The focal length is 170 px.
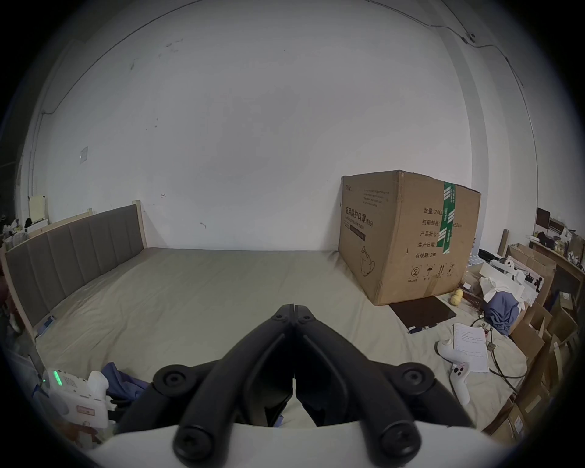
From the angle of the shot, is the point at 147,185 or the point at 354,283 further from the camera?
the point at 147,185

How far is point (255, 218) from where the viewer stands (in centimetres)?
109.9

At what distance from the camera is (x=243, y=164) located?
3.284ft

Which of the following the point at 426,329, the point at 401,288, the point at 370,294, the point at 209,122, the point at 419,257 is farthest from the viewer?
the point at 209,122

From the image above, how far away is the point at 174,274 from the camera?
0.741 meters

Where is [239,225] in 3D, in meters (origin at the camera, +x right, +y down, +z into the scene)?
(-0.348, -0.056, 1.107)

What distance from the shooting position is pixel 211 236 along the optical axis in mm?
1118

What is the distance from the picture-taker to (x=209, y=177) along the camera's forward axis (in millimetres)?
1010

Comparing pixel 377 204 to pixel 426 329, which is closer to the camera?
pixel 426 329

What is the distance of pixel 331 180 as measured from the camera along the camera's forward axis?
105.0 cm

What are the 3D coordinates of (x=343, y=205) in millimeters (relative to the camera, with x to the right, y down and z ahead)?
(325, -184, 1065)

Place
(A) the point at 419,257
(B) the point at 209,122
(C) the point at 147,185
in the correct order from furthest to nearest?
(C) the point at 147,185
(B) the point at 209,122
(A) the point at 419,257

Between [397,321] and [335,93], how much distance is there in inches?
50.94

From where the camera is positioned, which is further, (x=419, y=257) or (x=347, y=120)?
(x=347, y=120)

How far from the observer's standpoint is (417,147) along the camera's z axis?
0.969 metres

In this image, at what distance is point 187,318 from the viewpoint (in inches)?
18.66

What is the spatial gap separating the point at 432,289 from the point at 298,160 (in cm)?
100.7

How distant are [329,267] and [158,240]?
127.0 cm

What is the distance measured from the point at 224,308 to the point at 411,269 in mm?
701

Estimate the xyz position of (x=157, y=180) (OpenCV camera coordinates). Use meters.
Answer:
(-0.992, -0.396, 0.983)

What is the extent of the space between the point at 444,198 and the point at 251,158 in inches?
40.34

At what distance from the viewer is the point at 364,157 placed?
1.007 metres

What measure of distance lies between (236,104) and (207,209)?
72.8cm
